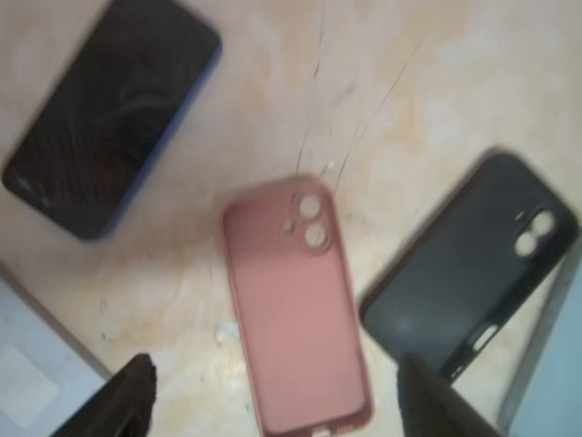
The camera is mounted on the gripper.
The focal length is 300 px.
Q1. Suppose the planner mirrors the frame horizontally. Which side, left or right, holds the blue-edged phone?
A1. right

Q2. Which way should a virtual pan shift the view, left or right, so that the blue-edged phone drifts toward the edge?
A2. right

